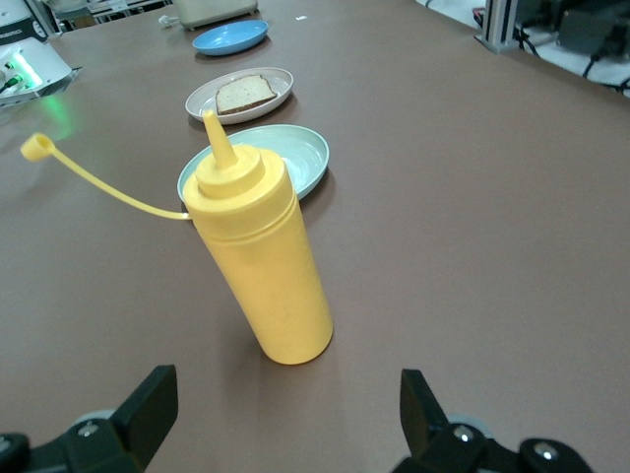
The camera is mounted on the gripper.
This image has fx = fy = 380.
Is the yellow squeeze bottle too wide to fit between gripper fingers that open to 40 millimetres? yes
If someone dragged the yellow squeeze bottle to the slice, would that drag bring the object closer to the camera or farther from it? farther
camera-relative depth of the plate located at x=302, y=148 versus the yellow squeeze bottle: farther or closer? farther
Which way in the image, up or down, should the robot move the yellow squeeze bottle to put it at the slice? up
